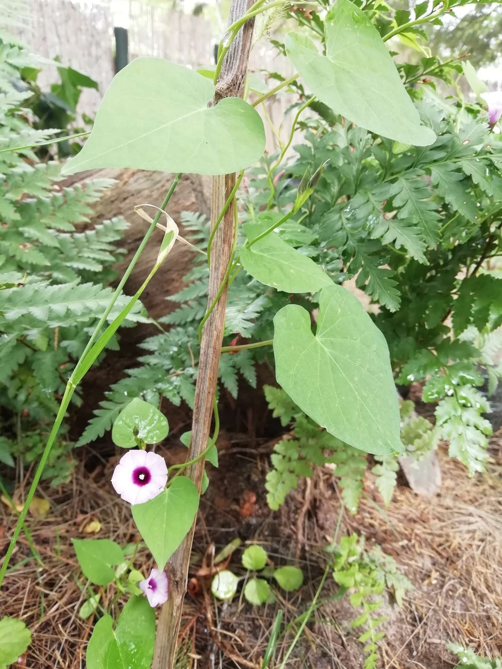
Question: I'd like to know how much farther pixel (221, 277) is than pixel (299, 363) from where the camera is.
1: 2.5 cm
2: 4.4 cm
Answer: 1

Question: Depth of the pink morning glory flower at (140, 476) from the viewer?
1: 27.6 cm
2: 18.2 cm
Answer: 2

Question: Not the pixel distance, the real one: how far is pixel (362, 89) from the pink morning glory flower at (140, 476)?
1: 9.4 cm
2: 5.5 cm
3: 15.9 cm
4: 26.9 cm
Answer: 3

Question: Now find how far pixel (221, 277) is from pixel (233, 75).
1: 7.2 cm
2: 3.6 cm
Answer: 1

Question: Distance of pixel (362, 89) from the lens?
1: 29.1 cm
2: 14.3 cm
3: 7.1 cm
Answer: 2

